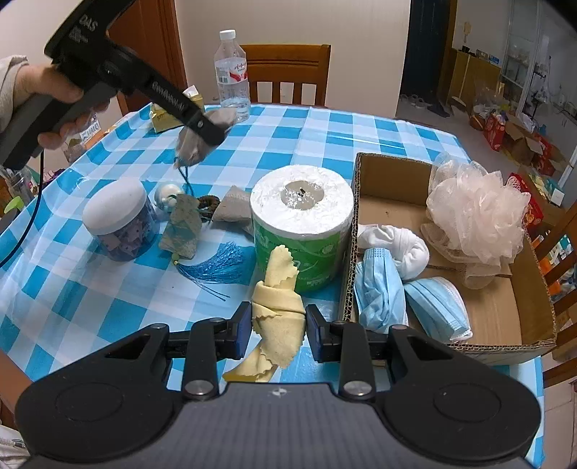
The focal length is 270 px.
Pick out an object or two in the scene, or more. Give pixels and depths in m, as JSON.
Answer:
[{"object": "toilet roll", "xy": [303, 220], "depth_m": 0.225}, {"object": "rolled yellow cloth", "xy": [275, 307], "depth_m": 0.140}, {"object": "pink bath pouf", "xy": [475, 216], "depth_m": 0.217}, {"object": "cardboard box", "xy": [505, 318], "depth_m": 0.234}]

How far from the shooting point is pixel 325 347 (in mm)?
102

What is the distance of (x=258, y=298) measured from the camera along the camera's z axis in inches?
5.76

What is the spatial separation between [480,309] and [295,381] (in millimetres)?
229

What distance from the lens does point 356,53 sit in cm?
152.2

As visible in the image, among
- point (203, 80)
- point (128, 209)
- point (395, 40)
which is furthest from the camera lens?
point (203, 80)

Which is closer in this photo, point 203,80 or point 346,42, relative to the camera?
point 346,42

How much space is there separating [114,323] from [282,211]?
0.233m

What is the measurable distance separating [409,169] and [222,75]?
41.0cm

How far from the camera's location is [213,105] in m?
0.642

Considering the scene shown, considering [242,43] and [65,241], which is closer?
[65,241]

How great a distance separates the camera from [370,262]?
259mm

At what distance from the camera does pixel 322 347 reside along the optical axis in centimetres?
10.2

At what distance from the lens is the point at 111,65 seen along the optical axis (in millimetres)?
119

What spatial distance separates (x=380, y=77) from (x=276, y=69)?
1292 mm

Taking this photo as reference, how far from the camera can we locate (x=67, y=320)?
26.2 centimetres

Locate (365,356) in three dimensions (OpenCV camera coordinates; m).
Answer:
(0.027, 0.034, 0.076)

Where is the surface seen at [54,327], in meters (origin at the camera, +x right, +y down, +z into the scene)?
(-0.302, 0.106, 0.254)
